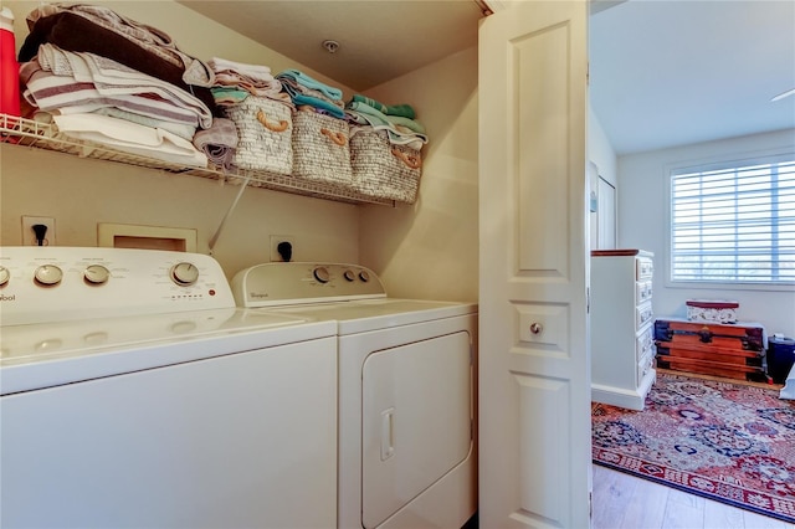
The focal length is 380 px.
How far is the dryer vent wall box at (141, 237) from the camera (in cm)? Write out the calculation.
Edges: (97, 234), (198, 240)
Real size: about 34.6 cm
Size in the image = sqrt((198 - 97)^2 + (240 - 234)^2) = 101 px
Distance from the camera = focal length * real size / size in the image = 380 * 34.6 / 101 = 130.2 cm
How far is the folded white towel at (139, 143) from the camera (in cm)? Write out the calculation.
Edges: (52, 117), (207, 158)
Real size: about 40.3 cm
Size in the image = sqrt((207 - 52)^2 + (158 - 117)^2) = 160 px
Distance from the camera = focal length * real size / size in the image = 380 * 40.3 / 160 = 95.7 cm
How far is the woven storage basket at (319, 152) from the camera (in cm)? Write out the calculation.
Edges: (322, 114), (322, 182)
Real size: about 25.0 cm
Size in the image = 182 - 114 = 68 px
Distance from the camera = focal length * real size / size in the image = 380 * 25.0 / 68 = 139.7 cm
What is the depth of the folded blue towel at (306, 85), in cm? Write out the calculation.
Edges: (280, 72), (341, 100)
Real size: about 23.9 cm
Size in the image = sqrt((341 - 280)^2 + (100 - 72)^2) = 67 px
Distance from the camera = focal length * real size / size in the image = 380 * 23.9 / 67 = 135.6 cm
